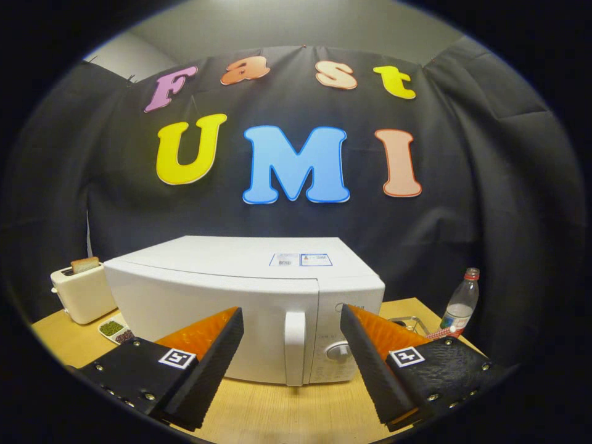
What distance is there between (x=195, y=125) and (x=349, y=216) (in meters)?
0.69

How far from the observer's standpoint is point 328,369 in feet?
0.60

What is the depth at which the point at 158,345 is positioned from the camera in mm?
64

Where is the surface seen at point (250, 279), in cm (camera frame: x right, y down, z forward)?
(-4.6, 6.5, 19.0)

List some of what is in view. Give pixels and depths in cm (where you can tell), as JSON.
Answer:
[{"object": "bottle", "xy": [460, 303]}, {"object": "toaster", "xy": [82, 292]}, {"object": "dial", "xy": [337, 351], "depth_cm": 17.3}, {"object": "microwave", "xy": [239, 296], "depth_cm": 17.2}, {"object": "dish", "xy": [115, 328]}]

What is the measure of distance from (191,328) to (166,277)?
108mm

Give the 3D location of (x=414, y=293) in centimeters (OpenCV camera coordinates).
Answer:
(42.3, 28.8, 58.7)

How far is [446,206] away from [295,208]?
0.53 m

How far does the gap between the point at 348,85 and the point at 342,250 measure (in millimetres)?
775

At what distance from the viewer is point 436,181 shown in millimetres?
579

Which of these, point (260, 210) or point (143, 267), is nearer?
point (143, 267)

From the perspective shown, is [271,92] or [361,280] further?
[271,92]

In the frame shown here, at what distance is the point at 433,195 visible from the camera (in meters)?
0.58

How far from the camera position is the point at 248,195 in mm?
626

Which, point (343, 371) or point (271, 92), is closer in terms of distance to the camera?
point (343, 371)

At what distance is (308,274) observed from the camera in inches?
8.07

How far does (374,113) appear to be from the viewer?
2.026 feet

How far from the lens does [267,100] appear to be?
2.044 feet
